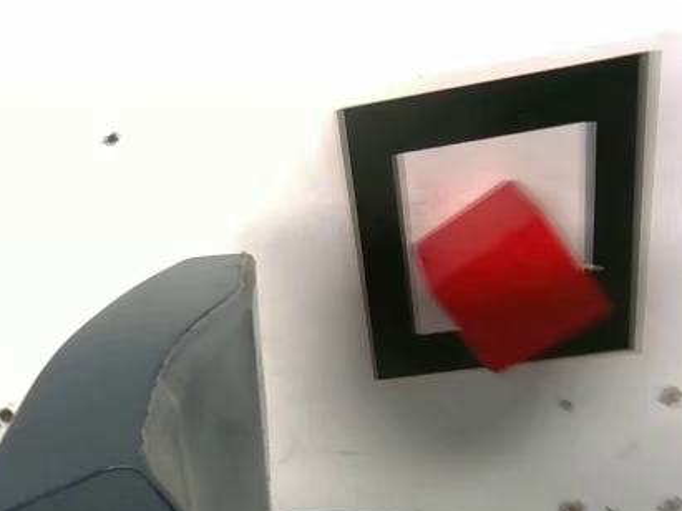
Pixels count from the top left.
Is the breadth of the small solid red cube smaller than 0.05 m? Yes
In this picture, how far from the camera is the small solid red cube, in m? Round it. Just the number. 0.19
